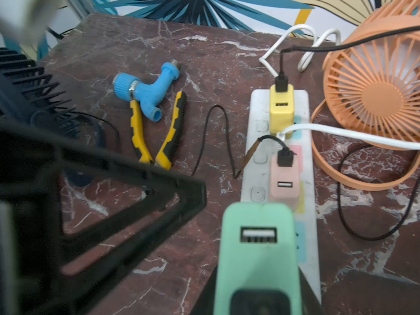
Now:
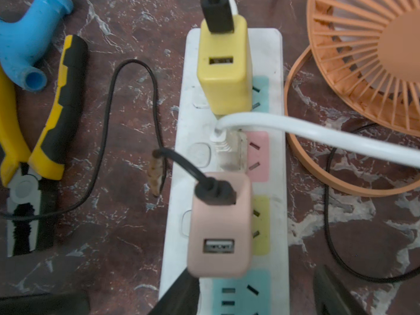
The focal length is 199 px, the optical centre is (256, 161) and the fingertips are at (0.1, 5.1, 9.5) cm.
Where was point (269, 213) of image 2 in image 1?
[303, 189]
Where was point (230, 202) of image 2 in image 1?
[290, 165]
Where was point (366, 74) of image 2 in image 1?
[358, 113]
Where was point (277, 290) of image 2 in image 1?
[310, 235]
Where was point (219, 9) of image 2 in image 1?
[283, 82]
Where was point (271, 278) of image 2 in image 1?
[305, 227]
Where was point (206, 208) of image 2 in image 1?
[277, 167]
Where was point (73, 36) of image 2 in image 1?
[182, 91]
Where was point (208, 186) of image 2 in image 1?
[282, 153]
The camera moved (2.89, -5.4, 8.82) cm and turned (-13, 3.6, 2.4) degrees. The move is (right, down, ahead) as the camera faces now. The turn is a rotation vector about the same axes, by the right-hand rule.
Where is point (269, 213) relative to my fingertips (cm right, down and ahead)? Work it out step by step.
Same point in image 1: (303, 189)
Lens distortion: small
Without the rotation = (303, 189) rotated by (13, -3.6, -2.4) degrees = (290, 142)
Parallax in y = 142 - 213 = -71 px
Pixels from centre = 142 - 161 = -19 px
Depth = (focal length × move down - pixels from centre × move ahead) / parallax = (199 × (-5.4) - (-19) × 8.82) / (-71) = (-1074.6 - (-167.58)) / (-71) = -907.02 / (-71) = 12.8 cm
Right of the camera ≈ 0.9 cm
Down from the camera ≈ 3.1 cm
Offset = (right, down, depth) - fingertips = (0.9, 3.1, 12.8) - (0.1, 5.1, 9.5) = (0.8, -2.0, 3.3) cm
Between the fingers? no
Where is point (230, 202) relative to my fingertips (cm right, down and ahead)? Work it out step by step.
Same point in image 1: (290, 165)
Lens distortion: small
Without the rotation = (290, 165) rotated by (13, -3.6, -2.4) degrees = (277, 118)
Parallax in y = 118 - 202 = -84 px
Pixels from centre = 118 - 161 = -43 px
Depth = (focal length × move down - pixels from centre × move ahead) / parallax = (199 × (-5.4) - (-43) × 8.82) / (-84) = (-1074.6 - (-379.26)) / (-84) = -695.34 / (-84) = 8.3 cm
Right of the camera = (x - centre x) × depth / focal length = (230 - 256) × 8.3 / 199 = -1.1 cm
Down from the camera = (y - centre y) × depth / focal length = (202 - 161) × 8.3 / 199 = 1.7 cm
Offset = (right, down, depth) - fingertips = (-1.1, 1.7, 8.3) - (0.1, 5.1, 9.5) = (-1.2, -3.4, -1.2) cm
Between the fingers? no
